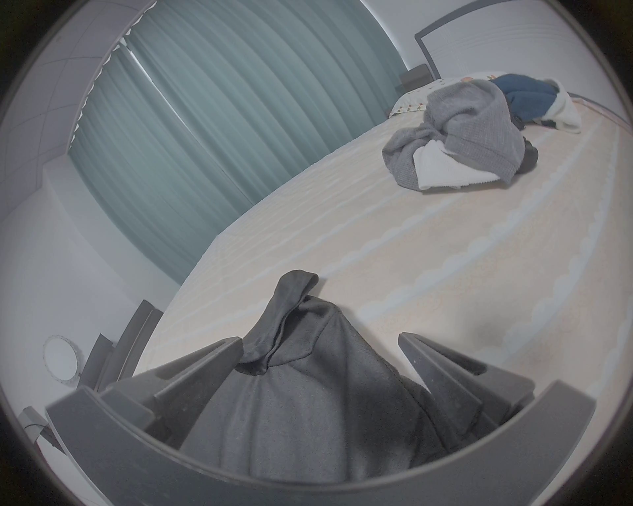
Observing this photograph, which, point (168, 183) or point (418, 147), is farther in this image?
point (168, 183)

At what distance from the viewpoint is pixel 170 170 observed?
3.747 feet

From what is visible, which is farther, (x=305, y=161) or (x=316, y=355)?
(x=305, y=161)

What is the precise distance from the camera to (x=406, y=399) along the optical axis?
7.0 centimetres

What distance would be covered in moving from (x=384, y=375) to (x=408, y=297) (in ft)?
0.219

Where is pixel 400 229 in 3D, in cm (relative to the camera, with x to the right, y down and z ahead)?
(10.0, -2.8, 19.1)

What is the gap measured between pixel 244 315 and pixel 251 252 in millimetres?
214

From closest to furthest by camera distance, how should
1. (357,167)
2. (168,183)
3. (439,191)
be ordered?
1. (439,191)
2. (357,167)
3. (168,183)

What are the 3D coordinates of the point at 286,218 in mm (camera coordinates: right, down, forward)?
(-81, -93, 460)

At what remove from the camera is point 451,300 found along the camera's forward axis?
0.107 metres

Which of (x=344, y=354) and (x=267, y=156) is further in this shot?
(x=267, y=156)

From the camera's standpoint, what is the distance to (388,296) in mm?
143

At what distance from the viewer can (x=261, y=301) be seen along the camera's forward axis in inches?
9.81

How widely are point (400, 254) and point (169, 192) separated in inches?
75.84

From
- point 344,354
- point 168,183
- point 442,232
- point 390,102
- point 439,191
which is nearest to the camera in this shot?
point 344,354

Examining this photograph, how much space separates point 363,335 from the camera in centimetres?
13.1

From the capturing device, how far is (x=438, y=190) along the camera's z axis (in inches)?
7.64

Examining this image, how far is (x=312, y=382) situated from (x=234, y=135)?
1525 millimetres

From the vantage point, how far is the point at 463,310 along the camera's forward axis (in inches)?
3.80

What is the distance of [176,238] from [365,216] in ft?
6.848

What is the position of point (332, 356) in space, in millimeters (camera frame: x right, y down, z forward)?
(13, 84, 126)

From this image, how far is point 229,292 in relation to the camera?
340 millimetres

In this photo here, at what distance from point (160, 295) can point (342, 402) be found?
100.67 inches
